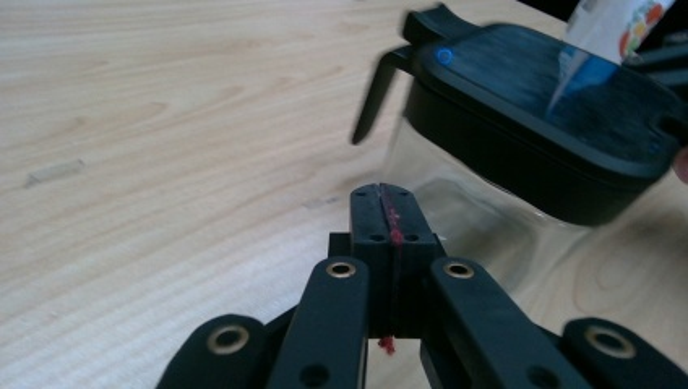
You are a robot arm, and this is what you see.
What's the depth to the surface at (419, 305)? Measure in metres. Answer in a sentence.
The surface at (419, 305) has a depth from the camera of 0.080 metres.
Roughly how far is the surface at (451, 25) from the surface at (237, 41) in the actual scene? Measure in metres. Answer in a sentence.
Going straight from the surface at (451, 25) to the surface at (237, 41) covers 0.211 metres.
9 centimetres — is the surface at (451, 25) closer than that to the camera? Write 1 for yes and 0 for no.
0
